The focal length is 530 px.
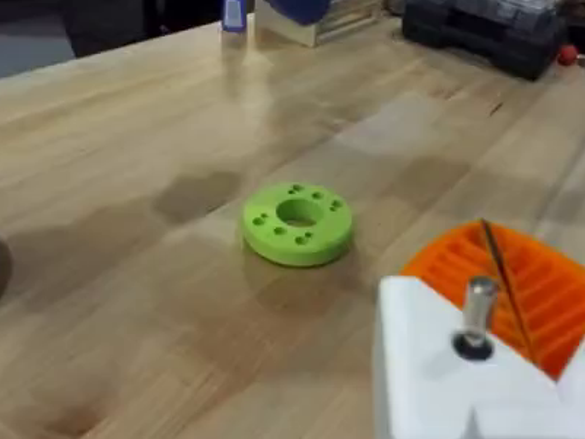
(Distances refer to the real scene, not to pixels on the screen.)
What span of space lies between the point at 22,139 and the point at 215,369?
318mm

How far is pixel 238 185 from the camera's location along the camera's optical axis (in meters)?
0.48

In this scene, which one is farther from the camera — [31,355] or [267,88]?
[267,88]

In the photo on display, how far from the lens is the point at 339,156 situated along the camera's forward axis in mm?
538

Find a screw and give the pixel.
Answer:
(476, 307)

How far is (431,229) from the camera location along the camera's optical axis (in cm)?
45.6

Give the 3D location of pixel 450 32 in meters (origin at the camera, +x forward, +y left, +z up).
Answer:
(0.787, -0.240, 0.285)

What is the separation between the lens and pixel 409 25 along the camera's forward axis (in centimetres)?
81.9

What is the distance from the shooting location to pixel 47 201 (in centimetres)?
44.7

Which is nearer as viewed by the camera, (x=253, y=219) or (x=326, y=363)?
(x=326, y=363)

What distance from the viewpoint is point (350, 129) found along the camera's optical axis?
1.926ft

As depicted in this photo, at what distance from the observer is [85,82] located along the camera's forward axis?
615 millimetres

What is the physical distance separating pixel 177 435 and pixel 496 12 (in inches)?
28.09

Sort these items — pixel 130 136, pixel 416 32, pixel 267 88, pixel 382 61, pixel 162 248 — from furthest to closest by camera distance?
pixel 416 32
pixel 382 61
pixel 267 88
pixel 130 136
pixel 162 248

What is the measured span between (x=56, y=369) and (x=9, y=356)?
0.097 ft

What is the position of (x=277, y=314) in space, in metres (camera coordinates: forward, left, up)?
(0.369, 0.009, -0.065)

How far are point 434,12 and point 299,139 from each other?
386 mm

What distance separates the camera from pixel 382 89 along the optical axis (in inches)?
26.62
